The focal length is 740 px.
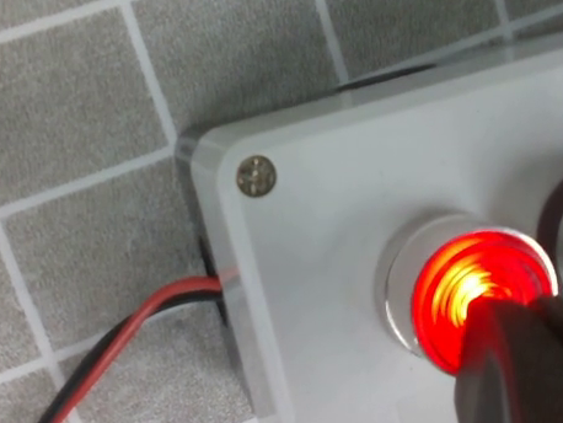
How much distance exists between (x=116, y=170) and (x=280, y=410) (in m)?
0.076

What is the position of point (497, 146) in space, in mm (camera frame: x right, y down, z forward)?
(39, -12, 138)

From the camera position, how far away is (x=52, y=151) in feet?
0.572

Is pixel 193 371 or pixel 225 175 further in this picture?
pixel 193 371

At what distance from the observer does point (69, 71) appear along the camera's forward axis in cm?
17.2

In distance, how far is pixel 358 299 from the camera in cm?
13.2

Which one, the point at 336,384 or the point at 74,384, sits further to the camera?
the point at 74,384

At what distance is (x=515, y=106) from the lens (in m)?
0.138

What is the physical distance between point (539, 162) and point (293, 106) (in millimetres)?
67

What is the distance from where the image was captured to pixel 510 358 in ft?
0.313

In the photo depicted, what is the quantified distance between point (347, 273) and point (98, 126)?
0.255 ft

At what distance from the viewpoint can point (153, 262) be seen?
0.184 meters

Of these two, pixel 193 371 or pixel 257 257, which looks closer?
pixel 257 257

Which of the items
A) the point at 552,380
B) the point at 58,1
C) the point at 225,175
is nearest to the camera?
the point at 552,380

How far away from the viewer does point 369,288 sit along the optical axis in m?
0.133

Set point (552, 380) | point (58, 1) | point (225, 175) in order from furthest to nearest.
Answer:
point (58, 1) → point (225, 175) → point (552, 380)

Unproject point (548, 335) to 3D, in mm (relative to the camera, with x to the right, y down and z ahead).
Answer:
(36, 17, 104)

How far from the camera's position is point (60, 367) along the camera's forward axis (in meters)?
0.182

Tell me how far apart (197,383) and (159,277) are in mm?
30

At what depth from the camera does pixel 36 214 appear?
175 mm

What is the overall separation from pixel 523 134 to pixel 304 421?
2.56 inches

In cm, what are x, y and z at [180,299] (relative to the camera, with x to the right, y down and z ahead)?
(-2.5, 2.2, 18.5)
